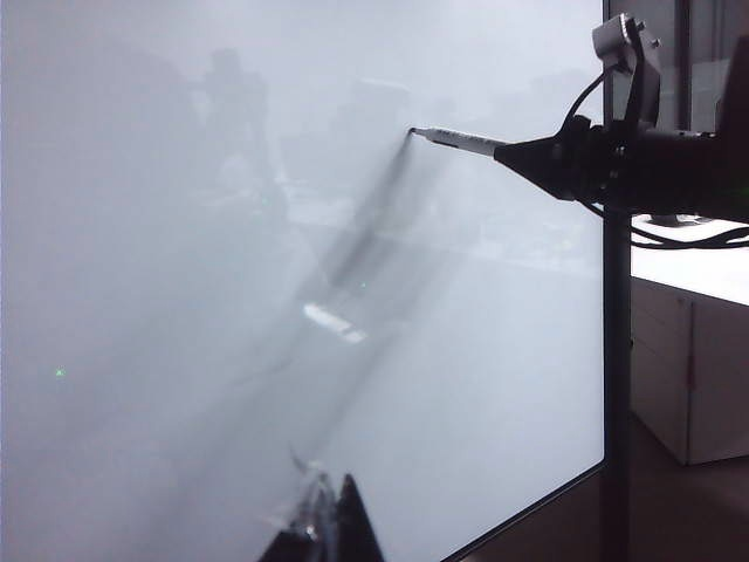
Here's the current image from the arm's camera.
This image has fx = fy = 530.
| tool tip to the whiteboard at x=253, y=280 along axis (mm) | 337 |
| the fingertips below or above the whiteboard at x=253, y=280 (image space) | below |
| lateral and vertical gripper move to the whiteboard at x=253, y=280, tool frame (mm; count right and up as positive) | [-107, -142] |
